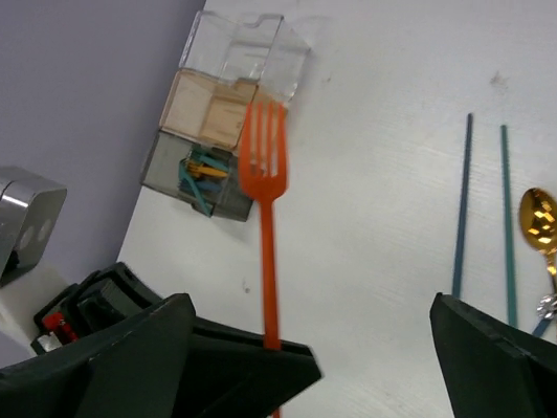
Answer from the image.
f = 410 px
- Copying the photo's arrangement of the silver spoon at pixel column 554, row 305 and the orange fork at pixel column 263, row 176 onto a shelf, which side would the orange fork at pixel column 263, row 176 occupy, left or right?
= left
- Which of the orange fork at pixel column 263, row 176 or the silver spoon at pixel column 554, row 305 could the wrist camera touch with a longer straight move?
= the silver spoon
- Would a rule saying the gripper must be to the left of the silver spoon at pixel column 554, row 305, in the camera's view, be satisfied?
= yes
